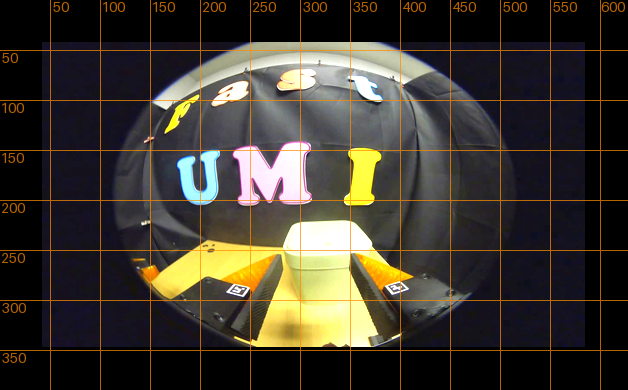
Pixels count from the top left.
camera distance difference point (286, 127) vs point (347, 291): 226 mm.
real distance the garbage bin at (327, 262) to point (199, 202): 716 mm.
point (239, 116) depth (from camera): 448 mm.
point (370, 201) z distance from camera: 632 mm.
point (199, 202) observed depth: 537 mm.
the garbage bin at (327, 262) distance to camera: 243 mm.
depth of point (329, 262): 243 mm.
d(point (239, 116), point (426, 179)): 1011 mm.
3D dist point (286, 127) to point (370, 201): 552 mm.
